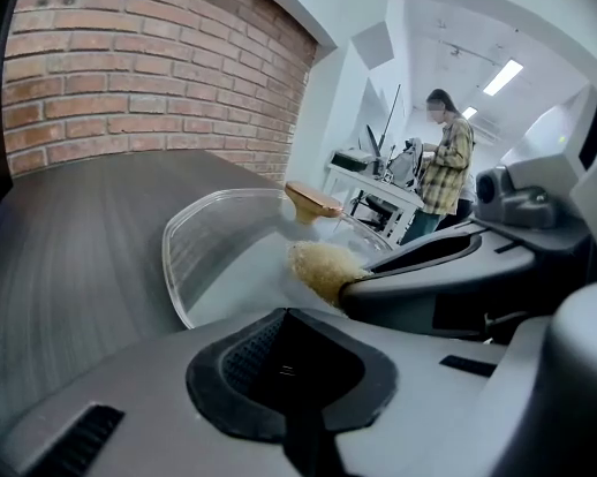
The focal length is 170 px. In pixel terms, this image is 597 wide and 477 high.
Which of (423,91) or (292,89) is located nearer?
(292,89)

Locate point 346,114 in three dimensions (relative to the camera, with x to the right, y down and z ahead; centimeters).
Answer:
(31.0, -76.2, 91.1)

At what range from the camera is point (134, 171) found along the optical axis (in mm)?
263

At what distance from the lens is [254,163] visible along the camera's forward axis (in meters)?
0.810

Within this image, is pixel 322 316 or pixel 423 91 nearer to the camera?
pixel 322 316

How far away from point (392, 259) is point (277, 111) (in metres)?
0.917

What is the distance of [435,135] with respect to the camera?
3.635 metres

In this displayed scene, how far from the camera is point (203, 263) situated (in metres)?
0.152

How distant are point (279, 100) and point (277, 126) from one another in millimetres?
131

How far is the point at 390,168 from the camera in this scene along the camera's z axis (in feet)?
3.238

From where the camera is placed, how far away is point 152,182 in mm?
247

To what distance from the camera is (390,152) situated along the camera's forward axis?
2.281m

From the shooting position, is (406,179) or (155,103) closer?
(155,103)

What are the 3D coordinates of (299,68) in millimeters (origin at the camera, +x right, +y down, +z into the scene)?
(20, -882, 665)

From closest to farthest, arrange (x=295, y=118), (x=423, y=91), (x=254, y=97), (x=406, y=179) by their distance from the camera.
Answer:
(x=254, y=97)
(x=295, y=118)
(x=406, y=179)
(x=423, y=91)

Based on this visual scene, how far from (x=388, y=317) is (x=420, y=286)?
2.5 cm

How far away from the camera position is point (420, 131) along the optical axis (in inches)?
147.96

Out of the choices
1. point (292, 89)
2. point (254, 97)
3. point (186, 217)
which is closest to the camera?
point (186, 217)

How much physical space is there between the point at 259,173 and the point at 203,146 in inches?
14.61

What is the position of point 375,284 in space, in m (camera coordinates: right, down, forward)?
(0.042, 0.025, 0.092)

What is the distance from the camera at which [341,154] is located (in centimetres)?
98.8

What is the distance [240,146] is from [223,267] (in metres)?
0.716

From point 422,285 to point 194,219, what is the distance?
23.5 cm
